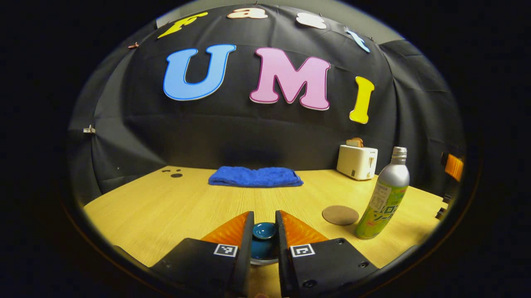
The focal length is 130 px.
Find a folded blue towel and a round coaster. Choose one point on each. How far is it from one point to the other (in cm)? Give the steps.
Folded blue towel: pixel (255, 176), depth ≈ 51.9 cm
Round coaster: pixel (340, 215), depth ≈ 25.2 cm
Gap in the image plane ≈ 23.1 cm
Depth gap = 51.9 - 25.2 = 26.7 cm
Total distance = √(gap in the image plane² + depth gap²) = √(23.1² + 26.7²) = 35.3 cm
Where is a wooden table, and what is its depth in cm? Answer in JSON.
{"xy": [166, 203], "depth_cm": 25.5}
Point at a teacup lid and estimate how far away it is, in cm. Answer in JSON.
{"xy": [264, 231], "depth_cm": 11.0}
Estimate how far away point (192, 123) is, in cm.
52.0
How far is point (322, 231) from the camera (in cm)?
20.1
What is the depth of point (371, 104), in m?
0.590
